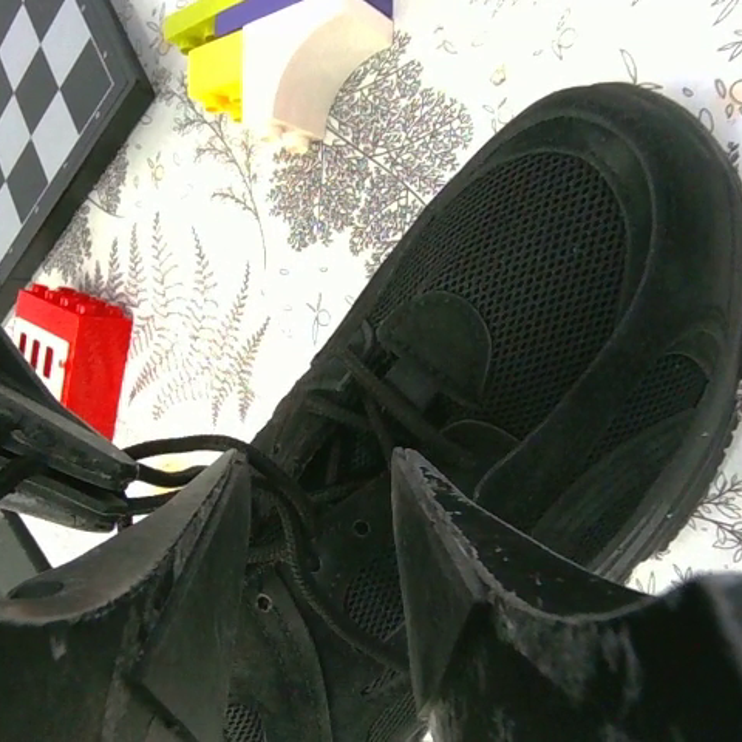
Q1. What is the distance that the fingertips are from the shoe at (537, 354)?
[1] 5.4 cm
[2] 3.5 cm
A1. [1] 5.4 cm

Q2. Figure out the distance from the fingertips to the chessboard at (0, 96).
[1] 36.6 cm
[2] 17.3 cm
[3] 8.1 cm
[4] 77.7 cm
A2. [1] 36.6 cm

